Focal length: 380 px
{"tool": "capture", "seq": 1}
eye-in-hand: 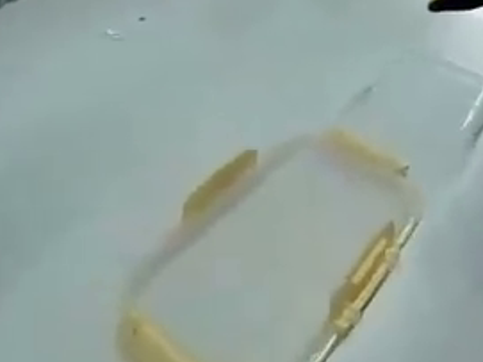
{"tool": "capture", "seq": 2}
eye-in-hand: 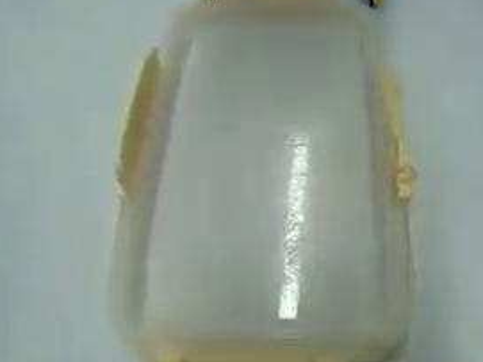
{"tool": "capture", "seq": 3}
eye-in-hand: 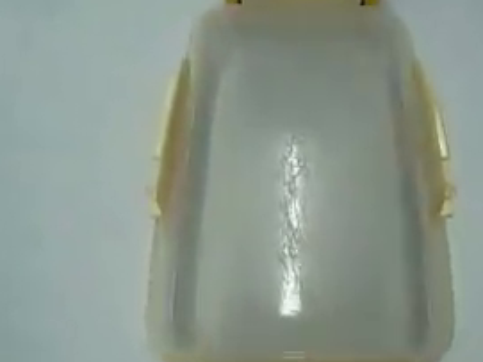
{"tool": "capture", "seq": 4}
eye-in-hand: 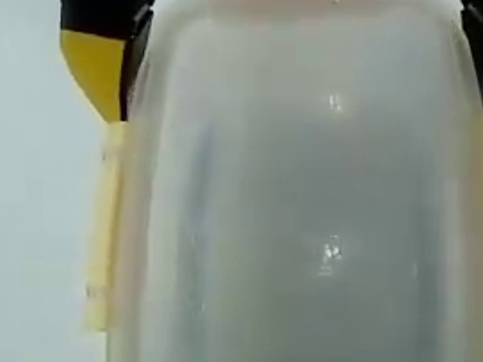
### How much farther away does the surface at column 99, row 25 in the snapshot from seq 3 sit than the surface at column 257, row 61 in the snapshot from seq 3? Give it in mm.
That's about 48 millimeters.

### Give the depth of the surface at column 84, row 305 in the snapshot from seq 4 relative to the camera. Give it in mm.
It's 181 millimeters away.

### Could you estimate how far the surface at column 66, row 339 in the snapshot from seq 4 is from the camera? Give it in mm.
Maybe 179 millimeters.

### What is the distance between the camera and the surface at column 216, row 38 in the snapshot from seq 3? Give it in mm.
210 millimeters, roughly.

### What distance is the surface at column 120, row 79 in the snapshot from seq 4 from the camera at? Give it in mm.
106 millimeters.

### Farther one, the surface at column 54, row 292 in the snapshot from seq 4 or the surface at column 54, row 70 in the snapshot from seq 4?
Farther: the surface at column 54, row 70 in the snapshot from seq 4

